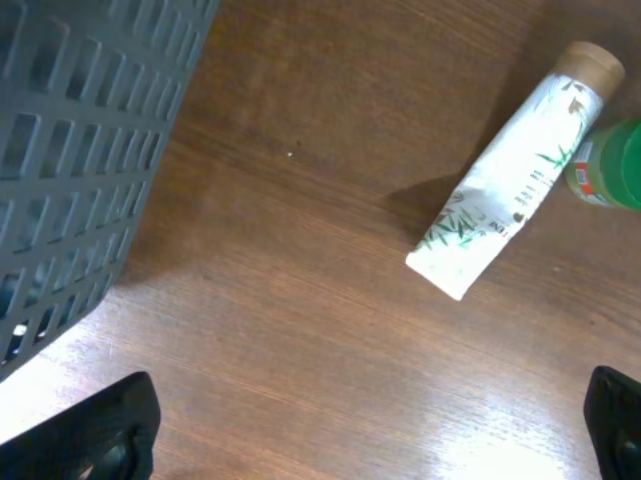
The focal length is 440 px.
What lateral correction lines the TCP up with the grey basket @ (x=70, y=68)?
[a] left 0.12m
[b] right 0.12m
a

What's the z-distance of the grey basket from the camera?
[a] 0.06m
[b] 0.32m
[c] 0.10m
[d] 0.18m
d

